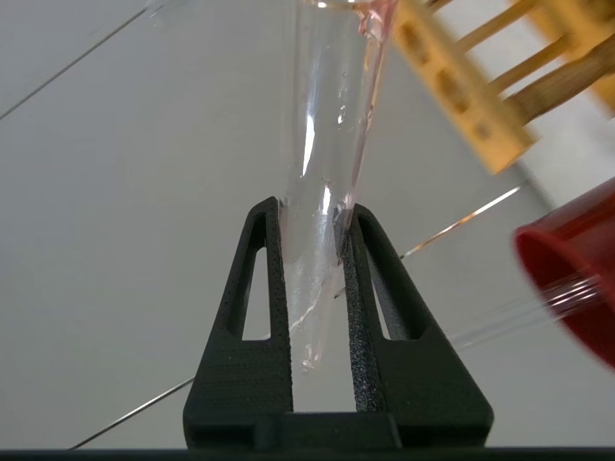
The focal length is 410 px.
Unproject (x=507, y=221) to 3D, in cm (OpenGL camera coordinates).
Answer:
(17.9, 0.8, -38.7)

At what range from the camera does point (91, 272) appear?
457 millimetres

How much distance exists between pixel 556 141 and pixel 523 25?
90 millimetres

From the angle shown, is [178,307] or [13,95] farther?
[13,95]

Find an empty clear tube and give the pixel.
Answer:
(569, 298)

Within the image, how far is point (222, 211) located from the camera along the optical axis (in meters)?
0.436

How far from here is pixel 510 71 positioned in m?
0.222

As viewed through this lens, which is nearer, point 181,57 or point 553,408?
point 553,408

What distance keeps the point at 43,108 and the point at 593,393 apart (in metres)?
0.647

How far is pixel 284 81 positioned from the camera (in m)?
0.436

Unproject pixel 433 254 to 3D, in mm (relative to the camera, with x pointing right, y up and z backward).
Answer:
(116, -22, -394)

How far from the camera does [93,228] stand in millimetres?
461

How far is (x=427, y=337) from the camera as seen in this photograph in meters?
0.083

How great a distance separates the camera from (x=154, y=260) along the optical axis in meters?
0.445

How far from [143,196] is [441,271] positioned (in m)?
0.324

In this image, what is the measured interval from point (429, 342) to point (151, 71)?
1.579 ft

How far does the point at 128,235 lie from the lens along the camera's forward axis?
0.453m
